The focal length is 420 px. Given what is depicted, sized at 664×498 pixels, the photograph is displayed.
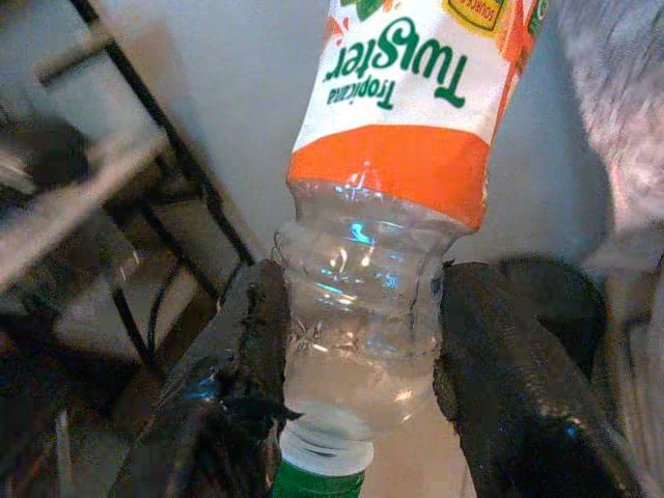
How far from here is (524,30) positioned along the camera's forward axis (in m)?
0.08

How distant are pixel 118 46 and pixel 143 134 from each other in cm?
15.3

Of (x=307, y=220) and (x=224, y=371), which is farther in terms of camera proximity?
(x=307, y=220)

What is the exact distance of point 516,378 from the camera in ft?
0.21

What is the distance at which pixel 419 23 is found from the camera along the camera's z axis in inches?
2.90

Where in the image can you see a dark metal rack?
(126, 208)

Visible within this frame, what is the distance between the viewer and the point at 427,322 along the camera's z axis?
86 mm

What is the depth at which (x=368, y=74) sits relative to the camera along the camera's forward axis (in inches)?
3.03

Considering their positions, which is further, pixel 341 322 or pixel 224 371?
pixel 341 322

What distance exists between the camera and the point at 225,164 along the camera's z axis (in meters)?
0.86

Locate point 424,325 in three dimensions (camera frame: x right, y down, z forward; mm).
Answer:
(19, 16, 86)

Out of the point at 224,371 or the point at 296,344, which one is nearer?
the point at 224,371

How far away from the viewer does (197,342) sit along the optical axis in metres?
0.07

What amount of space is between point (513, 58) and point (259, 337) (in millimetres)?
69

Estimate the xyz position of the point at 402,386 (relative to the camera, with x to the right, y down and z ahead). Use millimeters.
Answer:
(15, 30, 89)

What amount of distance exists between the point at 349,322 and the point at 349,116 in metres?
0.04

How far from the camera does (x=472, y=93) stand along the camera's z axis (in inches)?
2.98
